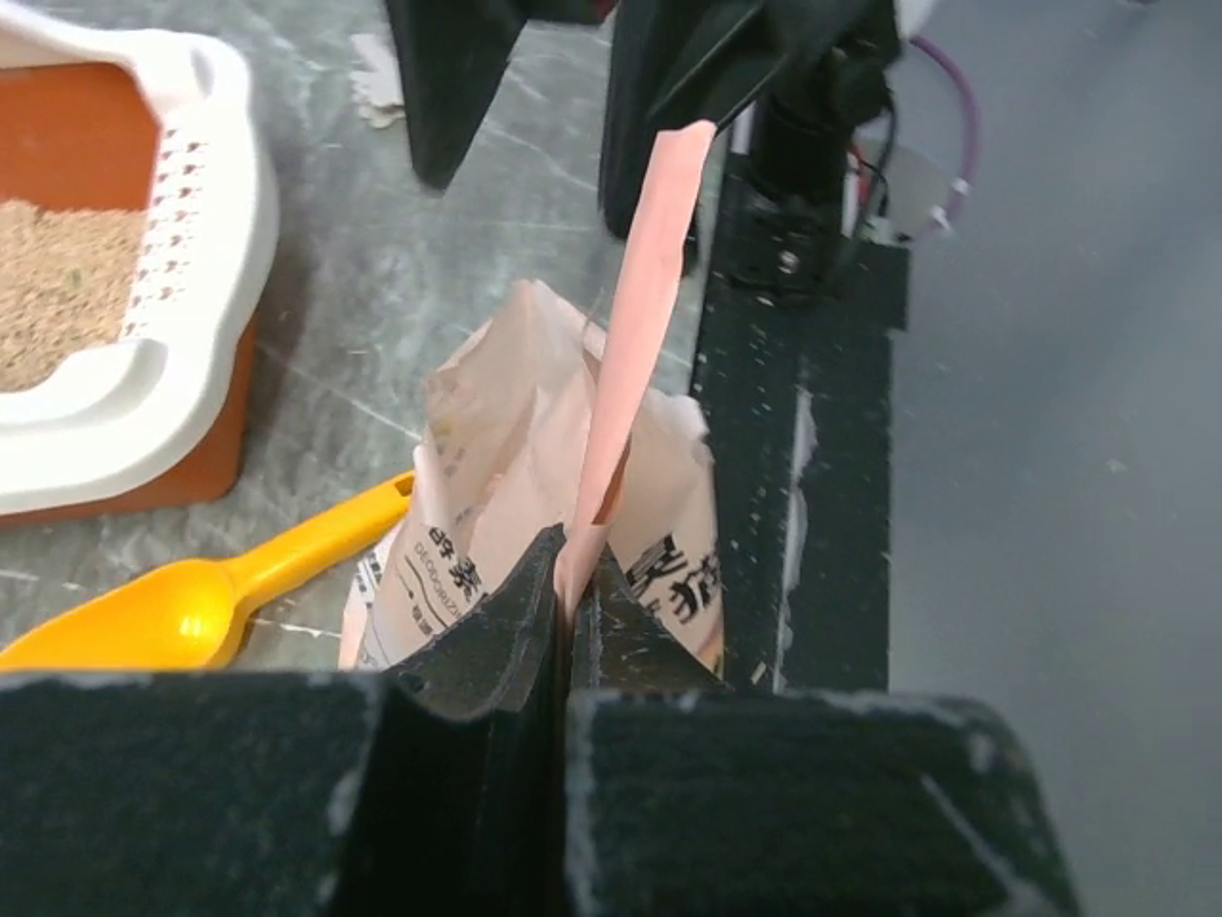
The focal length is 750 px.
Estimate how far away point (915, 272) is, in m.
0.476
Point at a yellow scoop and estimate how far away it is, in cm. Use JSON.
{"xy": [180, 616], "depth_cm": 35.6}
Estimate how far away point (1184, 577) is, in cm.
38.9
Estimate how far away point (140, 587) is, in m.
0.351
